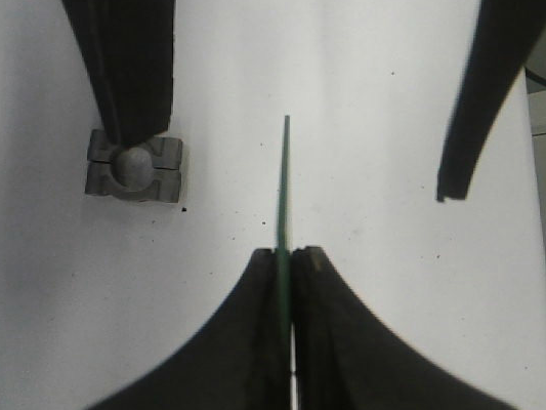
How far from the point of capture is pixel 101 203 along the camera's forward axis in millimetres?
300

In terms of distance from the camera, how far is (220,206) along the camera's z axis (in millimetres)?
299

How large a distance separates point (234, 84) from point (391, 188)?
11.5 cm

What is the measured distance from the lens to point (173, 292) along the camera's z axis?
29.6 cm

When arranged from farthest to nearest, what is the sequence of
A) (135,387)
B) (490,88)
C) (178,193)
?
(178,193) > (490,88) > (135,387)

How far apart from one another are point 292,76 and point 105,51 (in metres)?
0.203

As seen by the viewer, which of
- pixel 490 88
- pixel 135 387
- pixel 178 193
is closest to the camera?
pixel 135 387

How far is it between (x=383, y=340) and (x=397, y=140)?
235 millimetres

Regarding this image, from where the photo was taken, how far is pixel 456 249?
0.968 ft

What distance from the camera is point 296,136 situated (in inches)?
11.88

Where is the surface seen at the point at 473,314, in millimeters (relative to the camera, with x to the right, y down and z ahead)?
(115, 62, 292)

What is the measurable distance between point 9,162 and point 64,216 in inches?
1.83

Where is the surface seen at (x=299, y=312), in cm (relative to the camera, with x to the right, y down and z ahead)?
(0.5, 2.2, 10.3)

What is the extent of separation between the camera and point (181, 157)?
0.297 m

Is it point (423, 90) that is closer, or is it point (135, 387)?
point (135, 387)

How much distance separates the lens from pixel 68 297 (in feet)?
0.971

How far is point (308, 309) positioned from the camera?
9.7cm

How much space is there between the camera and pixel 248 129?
303 millimetres

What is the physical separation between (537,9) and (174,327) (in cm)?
25.5

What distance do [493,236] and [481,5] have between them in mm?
235

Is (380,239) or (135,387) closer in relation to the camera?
(135,387)

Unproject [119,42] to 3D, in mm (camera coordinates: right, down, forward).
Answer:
(-35, -37, 115)

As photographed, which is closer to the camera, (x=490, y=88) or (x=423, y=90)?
(x=490, y=88)
